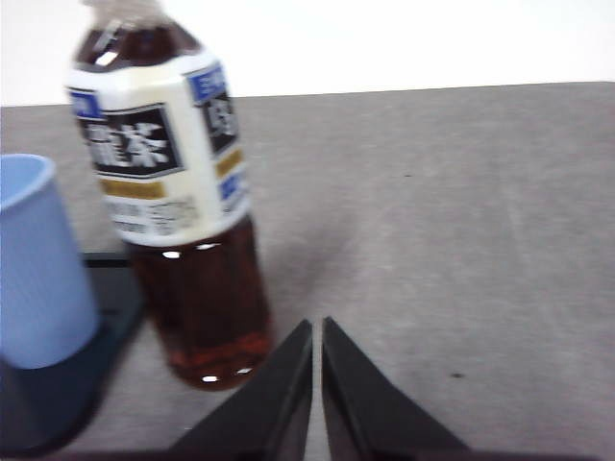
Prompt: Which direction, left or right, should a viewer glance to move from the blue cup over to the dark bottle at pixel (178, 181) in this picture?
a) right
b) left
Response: a

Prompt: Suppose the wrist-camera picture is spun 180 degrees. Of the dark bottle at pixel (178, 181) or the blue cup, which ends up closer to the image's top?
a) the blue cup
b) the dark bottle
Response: a

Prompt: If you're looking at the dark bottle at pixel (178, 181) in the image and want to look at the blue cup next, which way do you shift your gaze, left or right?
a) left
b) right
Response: a

